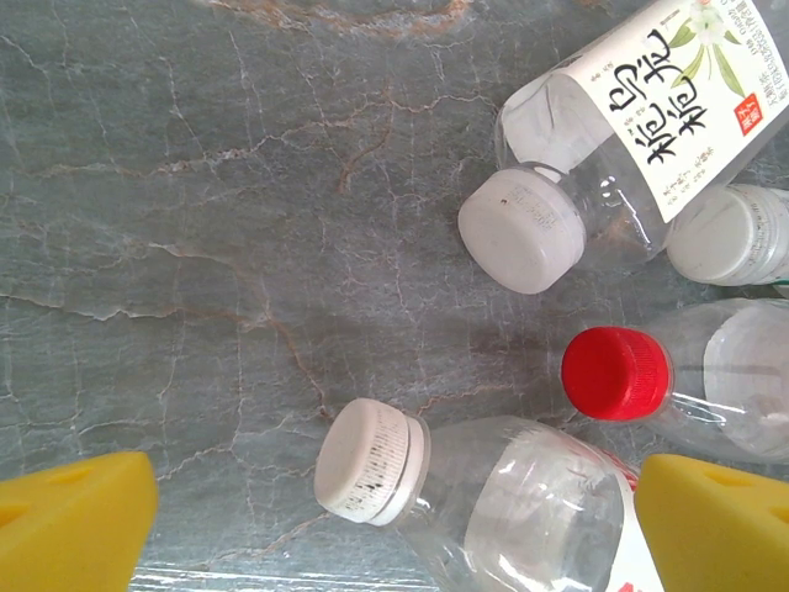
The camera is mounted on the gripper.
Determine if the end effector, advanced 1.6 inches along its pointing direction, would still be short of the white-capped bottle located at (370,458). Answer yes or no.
no
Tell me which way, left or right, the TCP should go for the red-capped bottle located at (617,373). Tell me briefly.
Right for the red-capped bottle located at (617,373).
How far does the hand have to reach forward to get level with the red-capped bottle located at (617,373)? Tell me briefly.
Looks like 2.3 inches.
